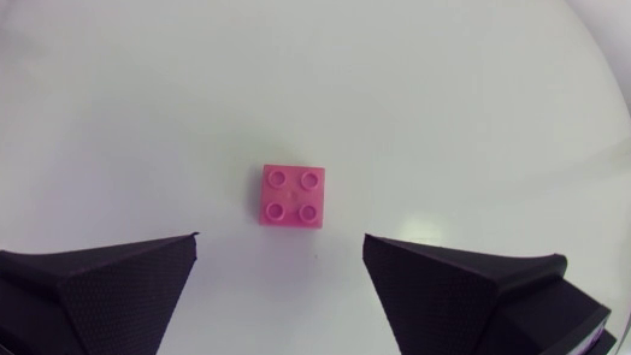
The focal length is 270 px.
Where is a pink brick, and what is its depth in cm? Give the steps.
Position in the image: (294, 195)
Edges: (260, 194), (323, 198)
Size in the image = √((323 − 260)² + (198 − 194)²) = 63 px
Actual size ≈ 3.2 cm
Depth = focal length × actual size / size in the image = 270 × 3.2 / 63 = 13.7 cm
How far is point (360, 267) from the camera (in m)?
0.149
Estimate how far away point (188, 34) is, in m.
0.183
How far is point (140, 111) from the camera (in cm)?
17.1
